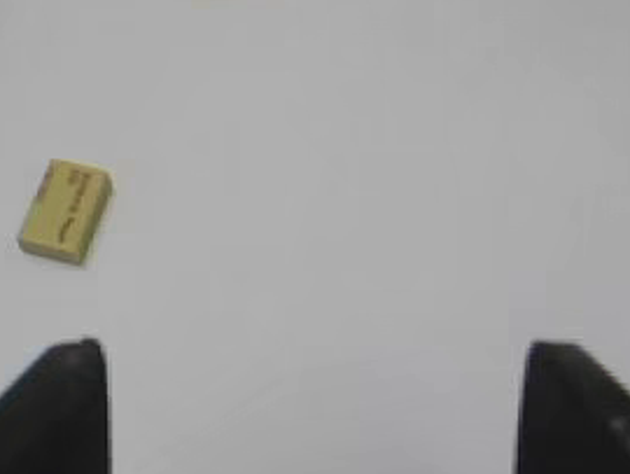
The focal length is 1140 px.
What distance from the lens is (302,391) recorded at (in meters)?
0.369

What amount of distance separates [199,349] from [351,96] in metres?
0.110

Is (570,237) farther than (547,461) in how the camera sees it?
Yes

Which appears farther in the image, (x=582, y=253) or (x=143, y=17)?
(x=143, y=17)

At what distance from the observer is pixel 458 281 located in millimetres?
388

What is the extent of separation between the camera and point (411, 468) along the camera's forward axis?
360mm

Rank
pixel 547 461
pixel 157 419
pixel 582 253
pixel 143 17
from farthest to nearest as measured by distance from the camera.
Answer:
pixel 143 17
pixel 582 253
pixel 157 419
pixel 547 461

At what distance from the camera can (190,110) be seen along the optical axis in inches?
16.28

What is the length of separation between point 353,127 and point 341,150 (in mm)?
11

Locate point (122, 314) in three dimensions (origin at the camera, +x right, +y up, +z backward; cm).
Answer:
(-6.3, -2.5, -37.8)

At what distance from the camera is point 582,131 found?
1.363ft

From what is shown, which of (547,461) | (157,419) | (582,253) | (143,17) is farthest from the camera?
(143,17)

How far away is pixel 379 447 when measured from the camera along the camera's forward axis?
1.189 ft

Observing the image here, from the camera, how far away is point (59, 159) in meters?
0.391

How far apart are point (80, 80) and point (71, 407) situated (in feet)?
1.080

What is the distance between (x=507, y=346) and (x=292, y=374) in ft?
0.230

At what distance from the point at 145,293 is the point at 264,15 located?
0.122 metres

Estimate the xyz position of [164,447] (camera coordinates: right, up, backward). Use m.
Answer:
(-0.046, -0.064, -0.360)

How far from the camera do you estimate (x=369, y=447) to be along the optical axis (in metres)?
0.362

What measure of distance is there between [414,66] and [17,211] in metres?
0.153

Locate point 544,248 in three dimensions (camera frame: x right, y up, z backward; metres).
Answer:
(0.078, -0.004, -0.394)

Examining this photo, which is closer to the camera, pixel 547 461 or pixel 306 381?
pixel 547 461

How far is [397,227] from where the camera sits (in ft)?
1.299
